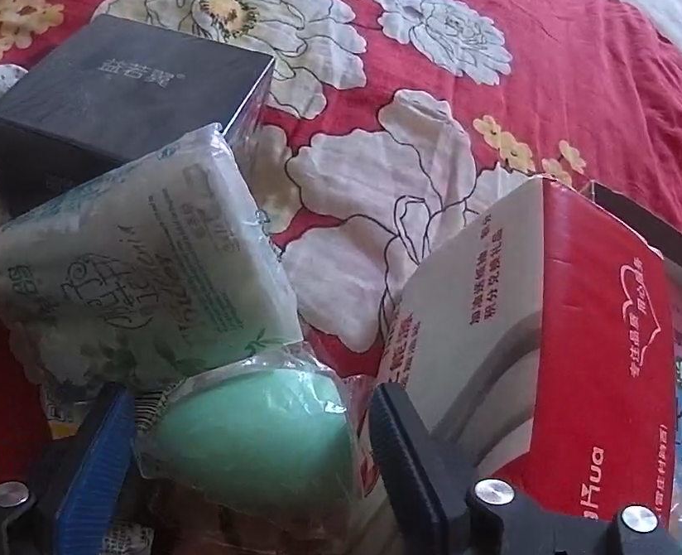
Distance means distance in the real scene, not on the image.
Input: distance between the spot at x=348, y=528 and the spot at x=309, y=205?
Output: Straight line: 5.0 in.
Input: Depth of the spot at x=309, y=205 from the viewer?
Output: Depth: 8.2 in.
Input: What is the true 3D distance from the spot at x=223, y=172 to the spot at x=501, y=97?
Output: Close to 9.6 in.
